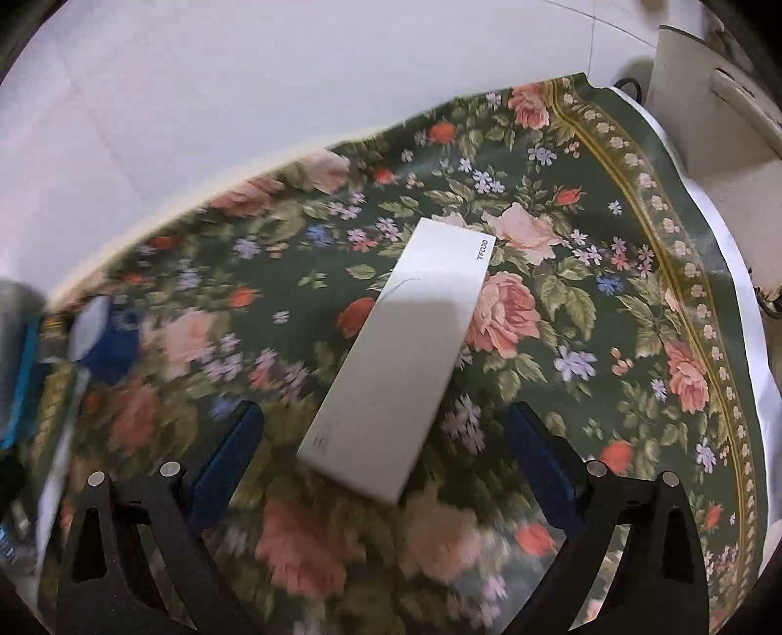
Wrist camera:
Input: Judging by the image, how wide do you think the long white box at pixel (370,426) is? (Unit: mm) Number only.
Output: 51
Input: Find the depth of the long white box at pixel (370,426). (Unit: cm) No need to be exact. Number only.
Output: 14
